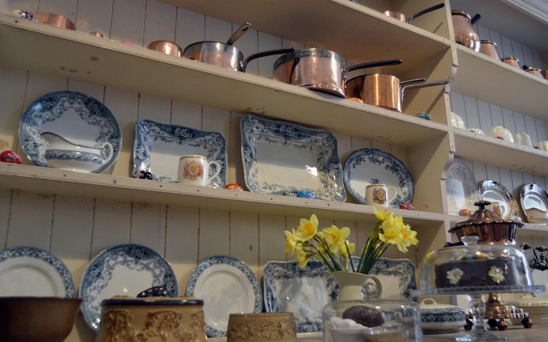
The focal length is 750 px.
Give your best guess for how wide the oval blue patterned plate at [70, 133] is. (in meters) 0.25
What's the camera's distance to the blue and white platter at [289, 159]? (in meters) 2.13
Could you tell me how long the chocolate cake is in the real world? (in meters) 0.21
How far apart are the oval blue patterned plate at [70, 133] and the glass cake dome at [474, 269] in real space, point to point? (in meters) 1.03
